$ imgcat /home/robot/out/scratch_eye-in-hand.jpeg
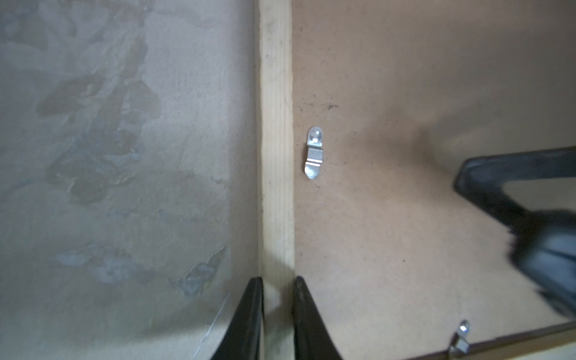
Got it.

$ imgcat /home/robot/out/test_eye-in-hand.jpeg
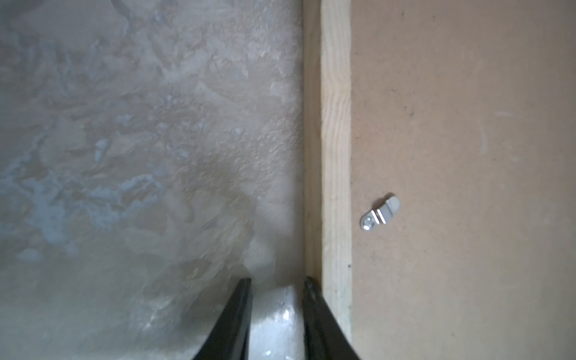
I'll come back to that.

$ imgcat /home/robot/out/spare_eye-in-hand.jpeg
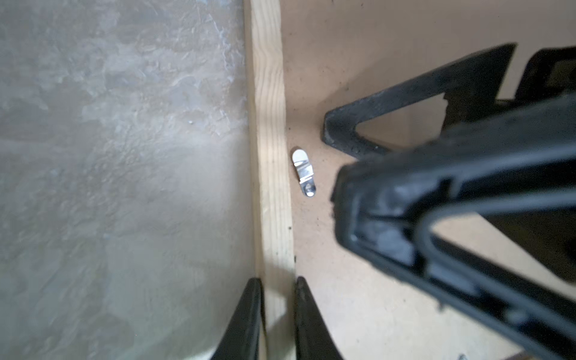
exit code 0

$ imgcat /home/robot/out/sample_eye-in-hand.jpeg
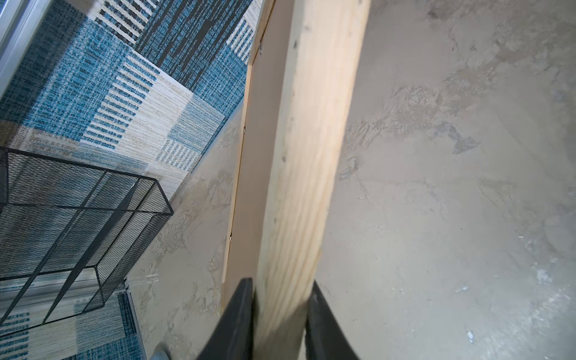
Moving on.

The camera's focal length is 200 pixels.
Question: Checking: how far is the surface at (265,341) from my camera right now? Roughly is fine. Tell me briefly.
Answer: Looks like 7 centimeters.

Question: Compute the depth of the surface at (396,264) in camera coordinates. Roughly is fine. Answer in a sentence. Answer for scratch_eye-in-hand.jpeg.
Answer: It's 12 centimeters away.

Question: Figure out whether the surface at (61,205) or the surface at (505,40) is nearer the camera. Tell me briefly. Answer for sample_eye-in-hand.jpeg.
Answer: Looks like the surface at (505,40).

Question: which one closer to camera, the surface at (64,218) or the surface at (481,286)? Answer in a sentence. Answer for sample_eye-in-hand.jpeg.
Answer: It's the surface at (481,286).

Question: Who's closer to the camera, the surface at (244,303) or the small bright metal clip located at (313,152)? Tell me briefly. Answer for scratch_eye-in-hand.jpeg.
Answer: The surface at (244,303), I think.

